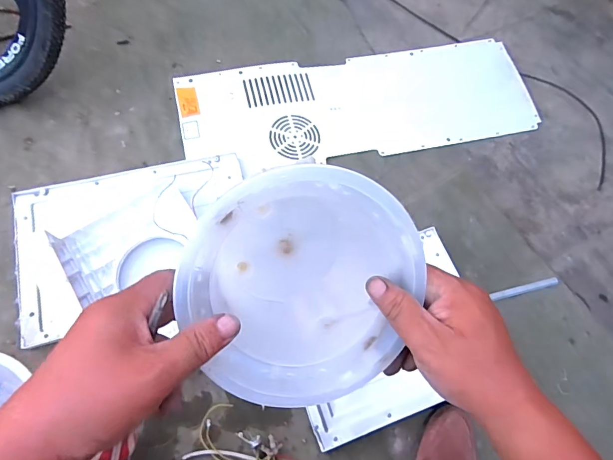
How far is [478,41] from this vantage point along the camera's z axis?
103.4 cm

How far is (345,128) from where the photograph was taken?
902 mm

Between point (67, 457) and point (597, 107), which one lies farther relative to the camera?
point (597, 107)

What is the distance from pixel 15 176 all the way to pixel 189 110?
0.372 metres

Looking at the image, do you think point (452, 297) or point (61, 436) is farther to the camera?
point (452, 297)

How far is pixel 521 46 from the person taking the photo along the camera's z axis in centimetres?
104.9

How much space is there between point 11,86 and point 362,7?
2.746ft

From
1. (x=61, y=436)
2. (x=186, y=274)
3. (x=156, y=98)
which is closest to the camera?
(x=61, y=436)

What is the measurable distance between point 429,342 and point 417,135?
2.449 ft

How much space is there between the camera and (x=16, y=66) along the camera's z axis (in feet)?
2.521

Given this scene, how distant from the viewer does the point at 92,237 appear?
73.5cm

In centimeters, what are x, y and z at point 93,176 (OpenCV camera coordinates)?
(-44.0, -11.0, 81.0)

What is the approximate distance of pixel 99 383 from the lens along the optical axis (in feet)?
0.689

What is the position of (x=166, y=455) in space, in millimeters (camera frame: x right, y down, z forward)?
(-235, 377, 658)

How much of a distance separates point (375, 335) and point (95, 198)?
26.08 inches

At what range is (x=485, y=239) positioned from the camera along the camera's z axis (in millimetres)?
845

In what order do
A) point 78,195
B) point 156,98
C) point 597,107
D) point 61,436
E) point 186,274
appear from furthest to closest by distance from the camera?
1. point 597,107
2. point 156,98
3. point 78,195
4. point 186,274
5. point 61,436

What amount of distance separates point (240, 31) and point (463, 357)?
0.948 meters

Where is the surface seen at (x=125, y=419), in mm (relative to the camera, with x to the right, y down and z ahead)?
(-98, 103, 213)

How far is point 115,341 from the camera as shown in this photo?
223mm

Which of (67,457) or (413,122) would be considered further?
(413,122)

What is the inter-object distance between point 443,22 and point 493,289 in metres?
0.725

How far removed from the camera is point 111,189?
30.50 inches
